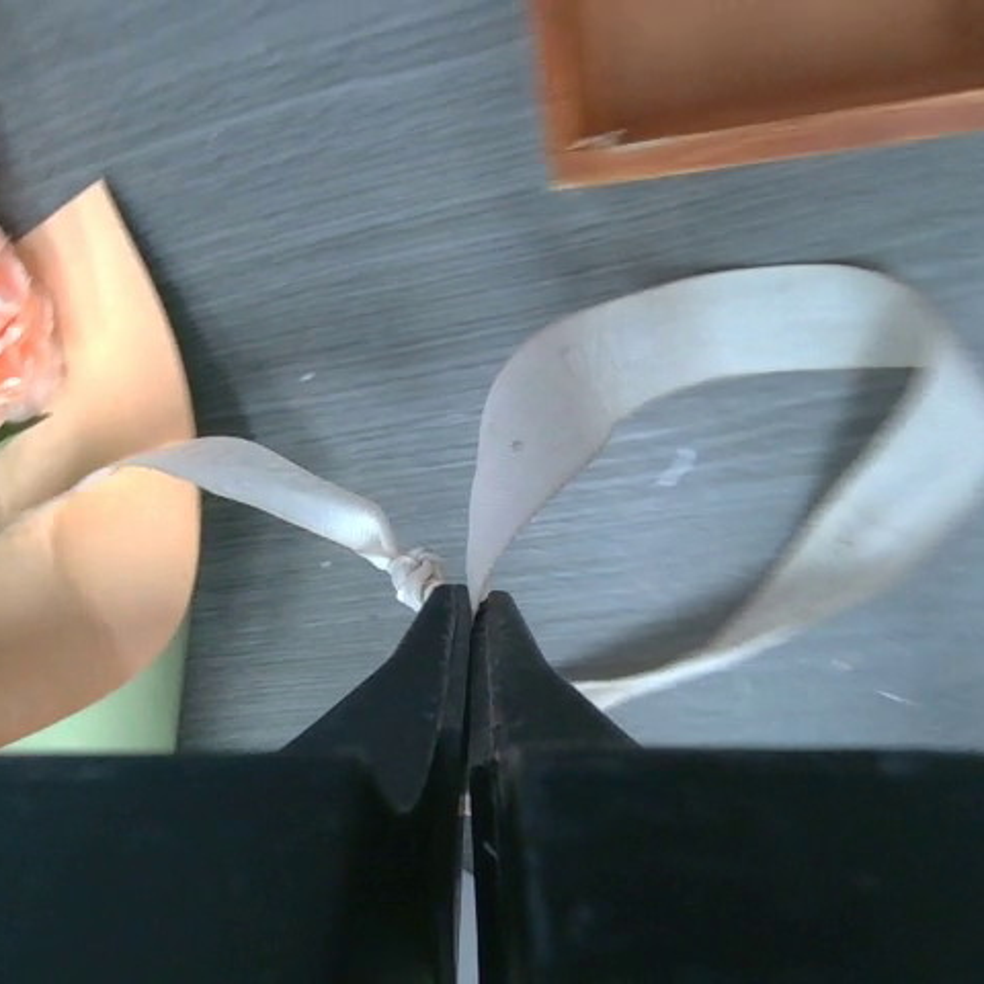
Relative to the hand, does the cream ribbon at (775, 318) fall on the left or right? right
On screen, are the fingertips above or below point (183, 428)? below
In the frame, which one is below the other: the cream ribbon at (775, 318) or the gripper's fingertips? the gripper's fingertips
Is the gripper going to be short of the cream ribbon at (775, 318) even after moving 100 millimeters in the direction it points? no
